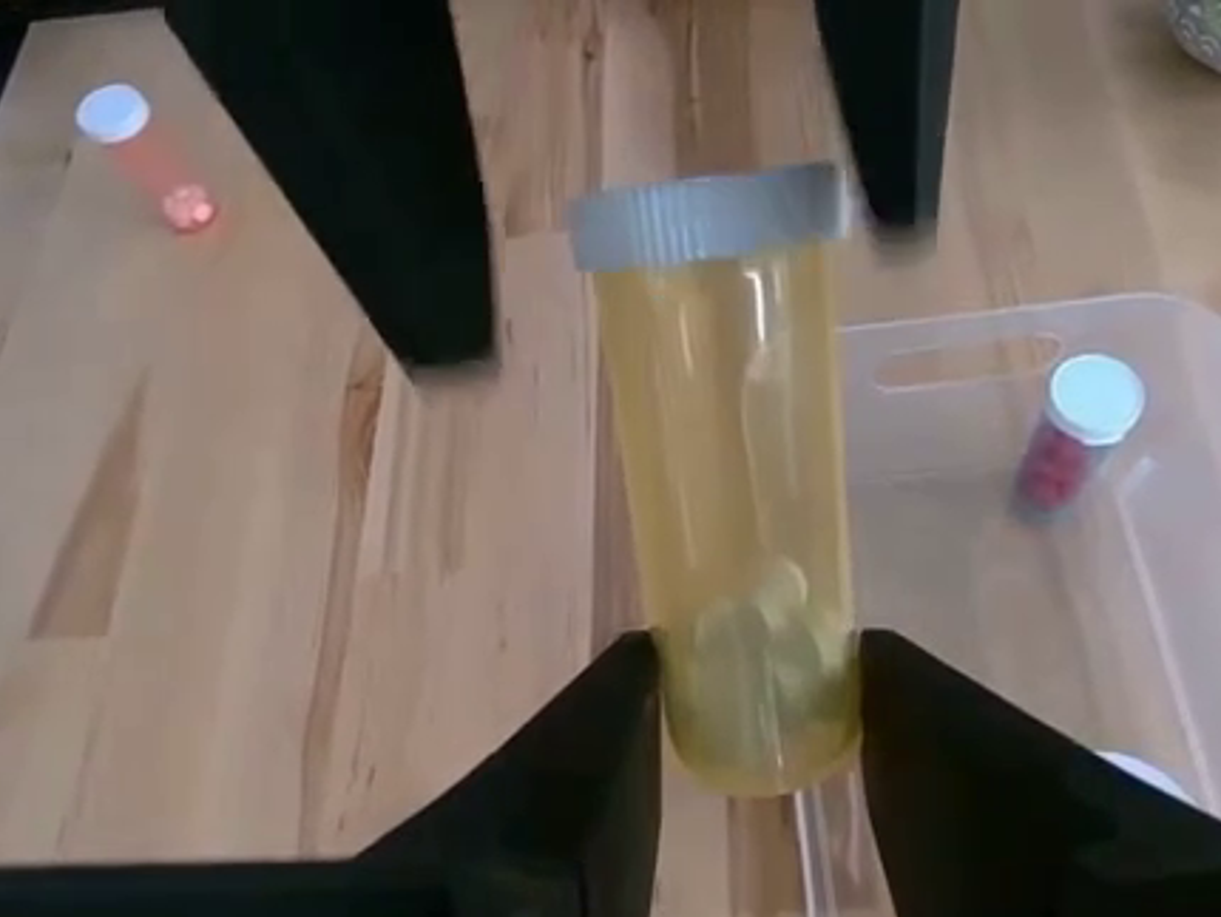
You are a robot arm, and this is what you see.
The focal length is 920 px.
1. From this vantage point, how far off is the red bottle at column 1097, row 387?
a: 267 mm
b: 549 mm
a: 267 mm
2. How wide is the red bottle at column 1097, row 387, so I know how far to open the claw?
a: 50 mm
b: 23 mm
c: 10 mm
b: 23 mm
